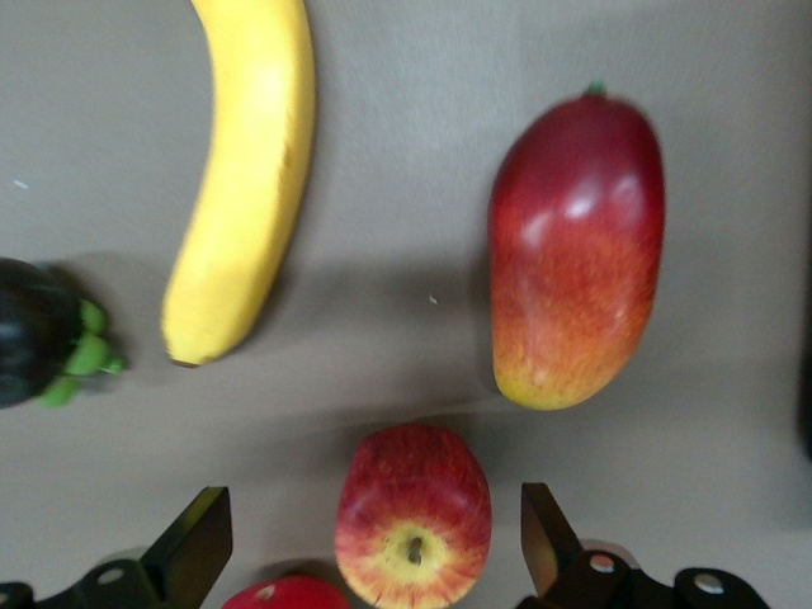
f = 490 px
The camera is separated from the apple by 18.7 centimetres.
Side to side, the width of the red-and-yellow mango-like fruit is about 5.9 centimetres.
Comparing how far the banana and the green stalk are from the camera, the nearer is the banana.
